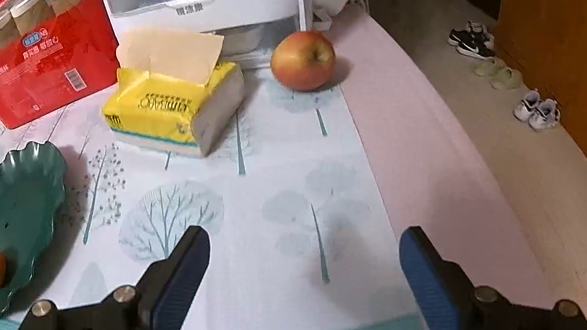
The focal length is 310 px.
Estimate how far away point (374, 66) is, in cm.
37.5
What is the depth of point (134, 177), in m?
0.28
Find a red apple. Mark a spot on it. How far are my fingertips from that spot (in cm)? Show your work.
Where the fingertips would meet: pixel (306, 232), depth: about 12.9 cm
Red apple: pixel (304, 56), depth: about 30.8 cm
Ahead = object depth - fingertip depth = 30.8 - 12.9 = 17.9 cm
Right of the fingertips: about -0.1 cm
Down from the fingertips: about -12.7 cm
Total distance = sqrt(ahead^2 + right^2 + down^2) = sqrt(17.9^2 + (-0.1)^2 + (-12.7)^2) = 21.9 cm
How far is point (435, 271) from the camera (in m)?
0.08
